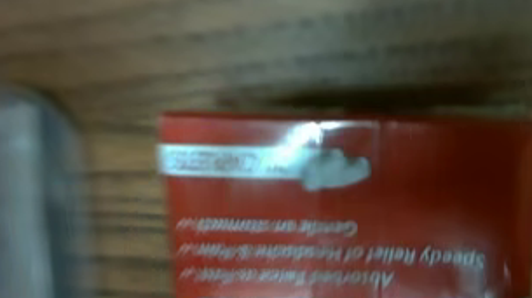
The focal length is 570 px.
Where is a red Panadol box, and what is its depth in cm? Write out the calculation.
Position in the image: (353, 218)
Endpoints: (177, 295), (529, 295)
Size in pixels = 529 − 177 = 352 px
True size ≈ 5.8 cm
Distance = focal length × true size ÷ size in pixels = 570 × 5.8 ÷ 352 = 9.4 cm
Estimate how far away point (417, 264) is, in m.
0.090
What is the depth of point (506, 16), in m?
0.119
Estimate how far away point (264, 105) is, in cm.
13.1
